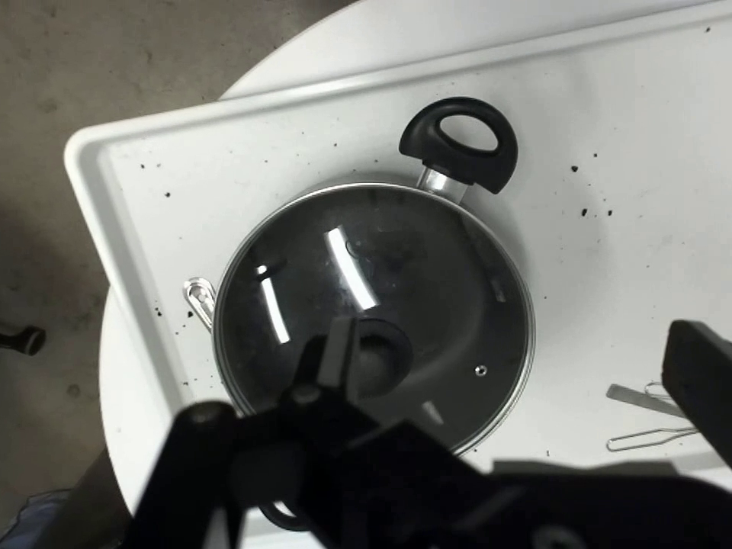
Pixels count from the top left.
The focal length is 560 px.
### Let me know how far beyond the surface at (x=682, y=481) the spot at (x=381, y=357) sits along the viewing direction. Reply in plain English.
With the surface at (x=682, y=481) set to zero depth, the spot at (x=381, y=357) sits at 11.4 in.

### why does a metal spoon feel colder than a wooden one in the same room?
Metal conducts heat away from your hand faster than wood does.

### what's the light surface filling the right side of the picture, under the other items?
a white tray

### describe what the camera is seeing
A lidded pot with black handles sits on a white tray with dark crumbs and a few metal utensils, with black gripper parts in the foreground.

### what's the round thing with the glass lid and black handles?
a cooking pot

